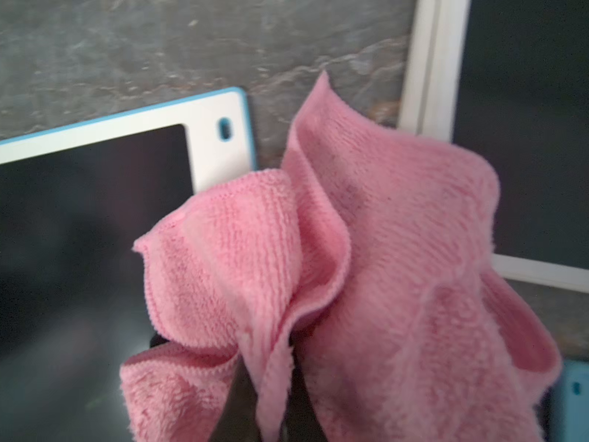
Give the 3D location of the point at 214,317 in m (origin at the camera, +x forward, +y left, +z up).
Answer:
(0.089, 0.030, -0.033)

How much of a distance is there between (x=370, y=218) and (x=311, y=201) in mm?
21

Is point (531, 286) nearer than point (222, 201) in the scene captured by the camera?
No

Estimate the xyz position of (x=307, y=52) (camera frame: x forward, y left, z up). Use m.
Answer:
(0.114, -0.005, 0.072)

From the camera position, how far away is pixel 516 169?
11.0 centimetres

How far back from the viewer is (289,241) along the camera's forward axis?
77 millimetres

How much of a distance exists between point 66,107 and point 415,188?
16.4 cm

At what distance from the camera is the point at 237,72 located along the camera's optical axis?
0.371 feet

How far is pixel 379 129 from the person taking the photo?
0.317 feet

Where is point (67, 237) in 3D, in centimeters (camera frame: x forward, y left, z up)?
(10.5, 10.7, -0.7)

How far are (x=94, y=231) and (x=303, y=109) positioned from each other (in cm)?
10.7

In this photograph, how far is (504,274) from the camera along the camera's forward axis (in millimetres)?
107

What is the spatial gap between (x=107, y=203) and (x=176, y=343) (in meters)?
0.067

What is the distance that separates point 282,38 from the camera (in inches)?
4.52

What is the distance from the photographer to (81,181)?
10.7 centimetres

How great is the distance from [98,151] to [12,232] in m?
0.056

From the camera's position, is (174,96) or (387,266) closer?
(387,266)

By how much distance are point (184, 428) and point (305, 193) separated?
0.089 metres

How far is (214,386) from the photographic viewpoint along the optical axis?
8.9 cm

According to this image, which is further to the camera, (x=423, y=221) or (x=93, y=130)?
(x=93, y=130)

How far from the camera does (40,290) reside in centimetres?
10.4
